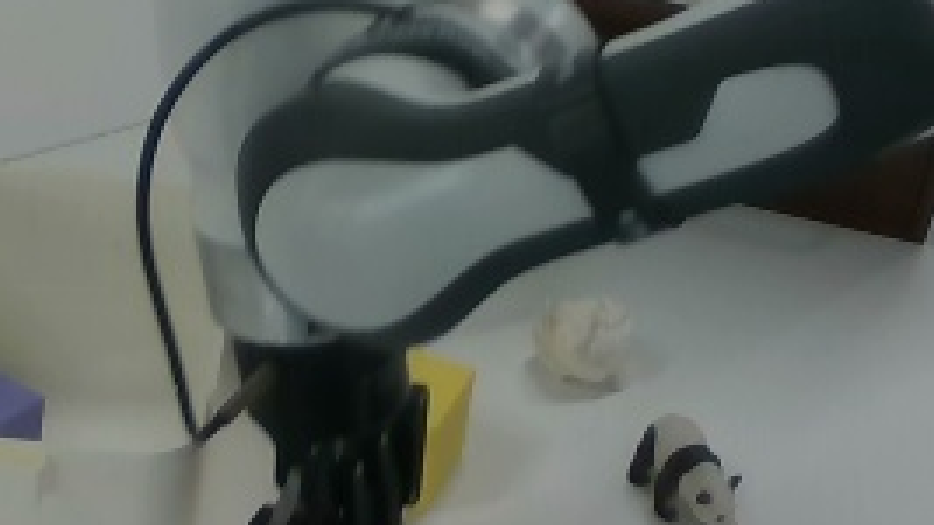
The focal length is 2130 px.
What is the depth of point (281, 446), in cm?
91.7
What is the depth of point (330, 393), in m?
0.896
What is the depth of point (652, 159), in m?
0.676
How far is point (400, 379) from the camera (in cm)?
91.6
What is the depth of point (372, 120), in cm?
71.3
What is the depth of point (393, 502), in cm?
97.4
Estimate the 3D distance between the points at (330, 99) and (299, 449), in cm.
23.1
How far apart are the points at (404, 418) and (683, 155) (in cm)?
34.8
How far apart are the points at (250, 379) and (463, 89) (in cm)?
21.7
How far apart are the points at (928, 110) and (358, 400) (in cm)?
32.2
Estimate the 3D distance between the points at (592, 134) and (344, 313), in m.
0.113
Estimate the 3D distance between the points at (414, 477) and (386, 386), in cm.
10.3
